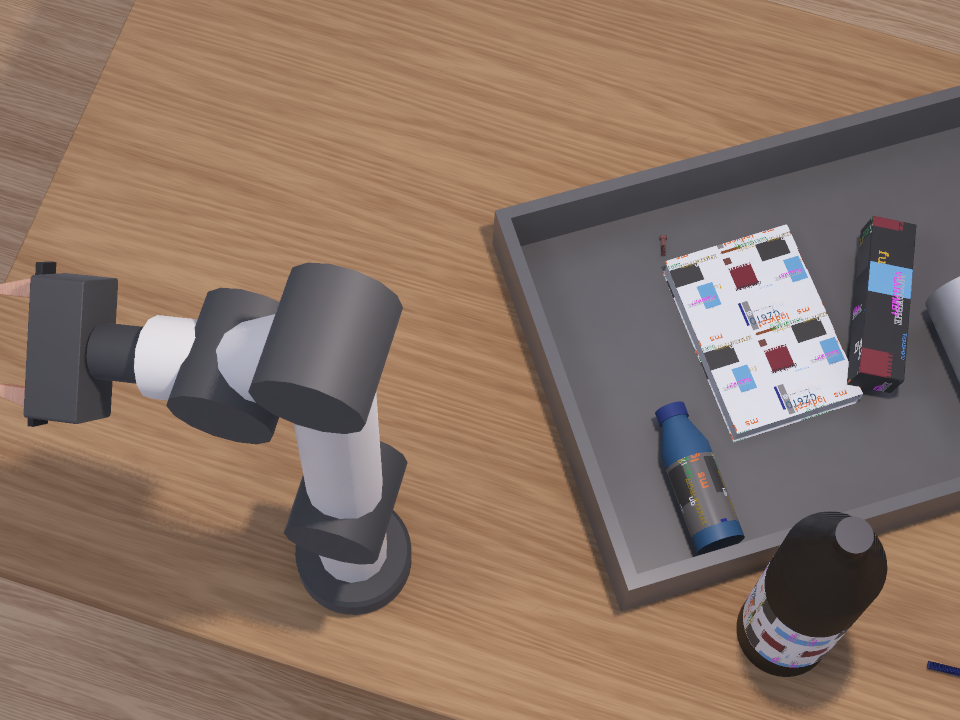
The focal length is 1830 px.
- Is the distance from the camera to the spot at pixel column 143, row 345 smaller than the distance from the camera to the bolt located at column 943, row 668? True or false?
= true
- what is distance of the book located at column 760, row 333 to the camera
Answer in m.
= 1.80
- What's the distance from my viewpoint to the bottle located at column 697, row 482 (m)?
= 1.71
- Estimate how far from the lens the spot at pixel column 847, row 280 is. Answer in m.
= 1.85
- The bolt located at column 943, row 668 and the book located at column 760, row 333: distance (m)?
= 0.36
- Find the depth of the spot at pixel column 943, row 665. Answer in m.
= 1.70
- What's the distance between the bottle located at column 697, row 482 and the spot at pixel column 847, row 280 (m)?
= 0.29
